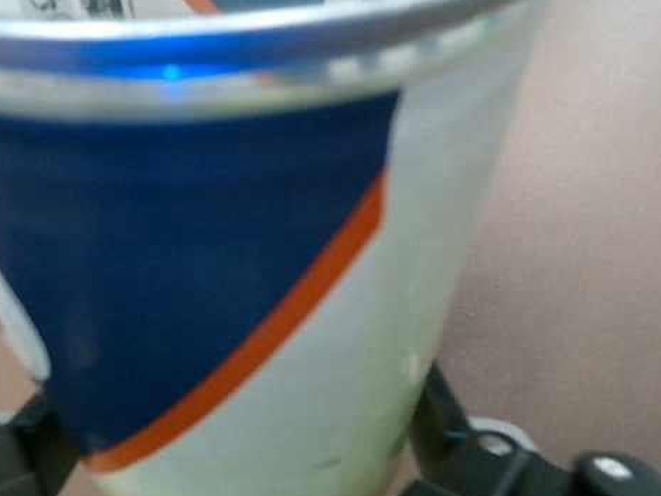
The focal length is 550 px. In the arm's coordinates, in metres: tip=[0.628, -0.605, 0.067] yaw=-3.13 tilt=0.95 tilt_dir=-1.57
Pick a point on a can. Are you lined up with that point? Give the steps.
Can: at (200, 235)
Spot straight below the gripper: (254, 390)
Offset right in the image ≈ -0.005 m
Offset up in the image ≈ -0.016 m (measured in the arm's xy plane; from this camera angle, the point appears above the landing spot)
Image right, in the arm's axes = (cos(yaw), sin(yaw)) = (cos(-3.13), sin(-3.13)) = (-1.000, -0.012)
Image up, in the arm's axes = (-sin(yaw), cos(yaw)) = (0.012, -1.000)
Move = offset right * image right + offset up * image up = -0.005 * (-1.000, -0.012) + (-0.016) * (0.012, -1.000) = (0.005, 0.016) m
New position = tip + move = (0.628, -0.605) + (0.005, 0.016) = (0.633, -0.589) m
Distance to move = sqrt(0.005^2 + 0.016^2) = 0.017 m
Lined up (within 0.02 m)? 0.017 < 0.02, so yes
